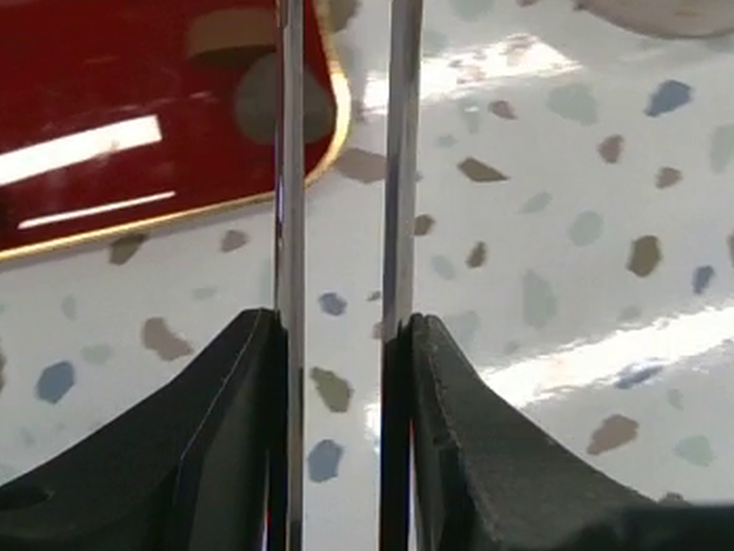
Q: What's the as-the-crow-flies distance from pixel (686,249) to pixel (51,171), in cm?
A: about 23.5cm
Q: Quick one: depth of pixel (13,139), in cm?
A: about 29.0cm
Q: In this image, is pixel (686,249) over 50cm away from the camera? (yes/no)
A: no
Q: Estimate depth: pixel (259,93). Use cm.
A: about 27.3cm
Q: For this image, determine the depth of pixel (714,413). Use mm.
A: about 311mm
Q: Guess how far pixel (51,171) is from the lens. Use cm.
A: about 29.1cm
